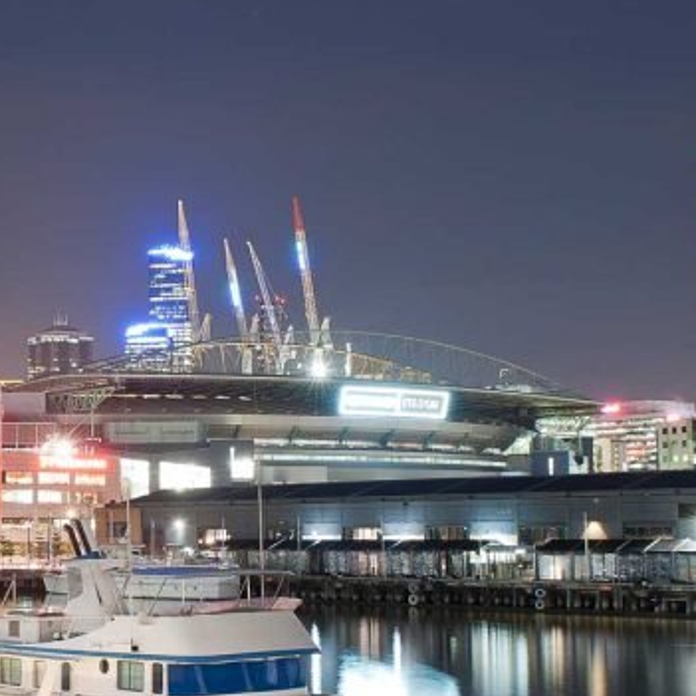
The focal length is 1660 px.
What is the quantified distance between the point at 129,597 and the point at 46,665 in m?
2.28

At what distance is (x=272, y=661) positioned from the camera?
30.3 meters

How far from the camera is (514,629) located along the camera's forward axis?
249ft

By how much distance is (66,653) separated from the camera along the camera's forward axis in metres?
31.4

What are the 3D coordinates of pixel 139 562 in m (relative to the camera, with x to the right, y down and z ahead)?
(-4.81, 4.98, 38.57)

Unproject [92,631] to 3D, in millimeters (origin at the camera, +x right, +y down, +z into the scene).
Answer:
(-4803, 5352, 31330)

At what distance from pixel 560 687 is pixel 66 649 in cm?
2523

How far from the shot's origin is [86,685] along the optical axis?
3094 cm

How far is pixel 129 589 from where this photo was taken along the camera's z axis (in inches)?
1344

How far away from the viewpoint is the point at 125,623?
30657mm

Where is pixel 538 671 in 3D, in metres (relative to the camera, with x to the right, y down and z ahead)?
(6.69, 11.38, 57.68)

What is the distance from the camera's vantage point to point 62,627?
32.8m

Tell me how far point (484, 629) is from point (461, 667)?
55.2 ft

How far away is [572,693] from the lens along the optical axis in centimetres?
5129

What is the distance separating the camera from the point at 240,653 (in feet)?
98.7
